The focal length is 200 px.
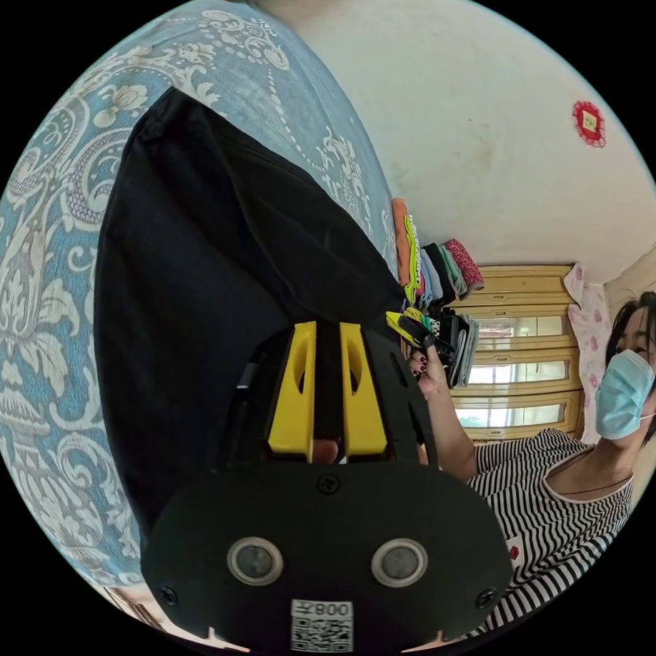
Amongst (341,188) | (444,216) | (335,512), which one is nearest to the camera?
(335,512)

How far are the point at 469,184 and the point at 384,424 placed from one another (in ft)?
4.013

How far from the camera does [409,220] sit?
841mm

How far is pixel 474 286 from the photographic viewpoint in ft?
3.462

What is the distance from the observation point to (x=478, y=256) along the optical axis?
1.346 metres

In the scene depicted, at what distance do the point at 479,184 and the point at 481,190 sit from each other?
2.04 inches

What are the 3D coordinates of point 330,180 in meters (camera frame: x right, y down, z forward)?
(0.004, -0.261, 0.300)

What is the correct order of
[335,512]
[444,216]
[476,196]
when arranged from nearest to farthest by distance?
1. [335,512]
2. [476,196]
3. [444,216]

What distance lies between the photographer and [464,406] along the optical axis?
4.760 feet

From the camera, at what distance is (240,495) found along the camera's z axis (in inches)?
1.61

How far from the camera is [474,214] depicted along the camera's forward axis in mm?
910

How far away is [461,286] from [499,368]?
89.4 centimetres

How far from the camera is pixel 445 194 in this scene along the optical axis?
0.828 meters

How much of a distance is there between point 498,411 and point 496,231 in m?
1.459

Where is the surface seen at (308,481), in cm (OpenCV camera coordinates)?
(-0.6, 4.3, 4.6)

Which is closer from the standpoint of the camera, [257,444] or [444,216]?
[257,444]

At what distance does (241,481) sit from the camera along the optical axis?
4.4 cm

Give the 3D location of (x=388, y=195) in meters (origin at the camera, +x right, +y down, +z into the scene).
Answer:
(0.278, -0.611, 0.785)

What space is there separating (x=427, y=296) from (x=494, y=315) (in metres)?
0.802

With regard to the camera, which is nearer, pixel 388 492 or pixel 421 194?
pixel 388 492

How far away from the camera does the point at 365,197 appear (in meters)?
0.476

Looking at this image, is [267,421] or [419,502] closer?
[419,502]

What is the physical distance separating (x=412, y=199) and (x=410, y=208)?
0.073 meters
